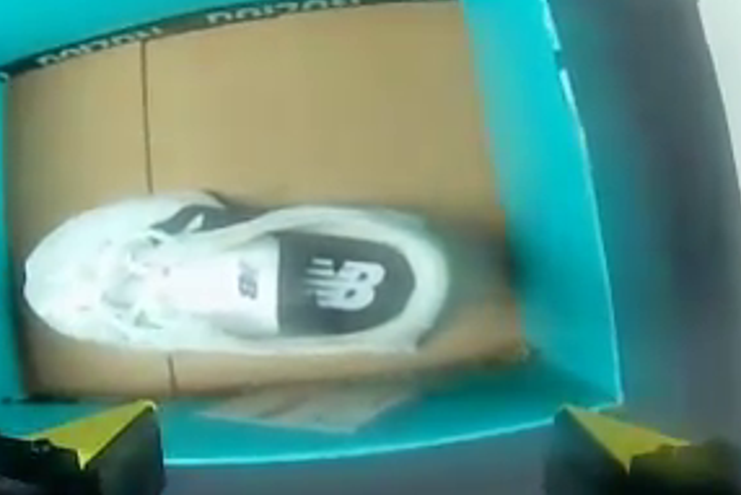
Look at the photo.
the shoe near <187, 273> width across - 3.2 inches
